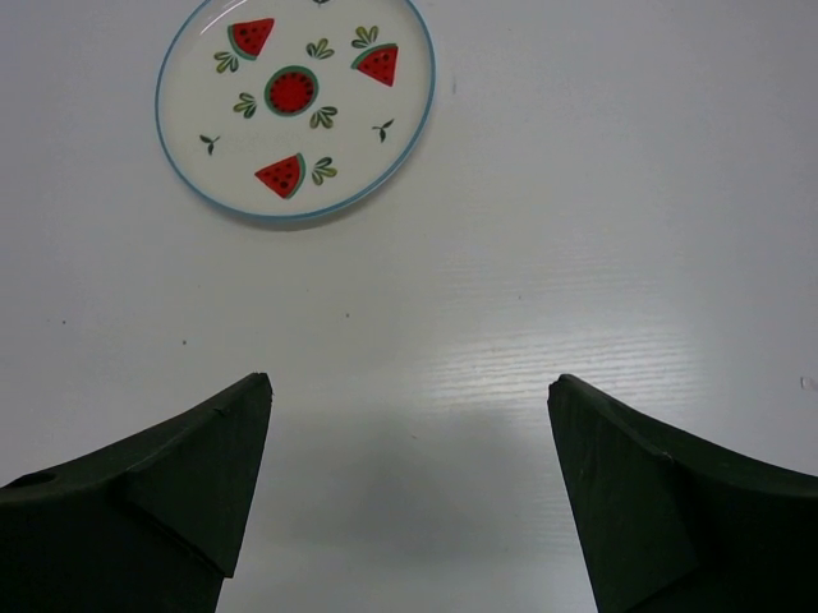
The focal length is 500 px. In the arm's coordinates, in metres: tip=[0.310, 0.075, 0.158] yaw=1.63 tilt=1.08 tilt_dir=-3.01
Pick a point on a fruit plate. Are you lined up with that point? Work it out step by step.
Fruit plate: pixel (294, 102)
Where the gripper would land if it went straight down: (449, 406)
Error right in the image ~ -0.112 m
Error up in the image ~ 0.225 m
Image right, in the arm's axes = (cos(yaw), sin(yaw)) = (cos(1.63), sin(1.63)) = (-0.059, 0.998)
Image up, in the arm's axes = (-sin(yaw), cos(yaw)) = (-0.998, -0.059)
Move = error right * image right + error up * image up = -0.112 * (-0.059, 0.998) + 0.225 * (-0.998, -0.059) = (-0.218, -0.125) m
New position = tip + move = (0.310, 0.075) + (-0.218, -0.125) = (0.092, -0.050) m
Length of the move = sqrt((-0.218)**2 + (-0.125)**2) = 0.251 m
Lined up (within 0.02 m)? 0.251 >= 0.02, so no
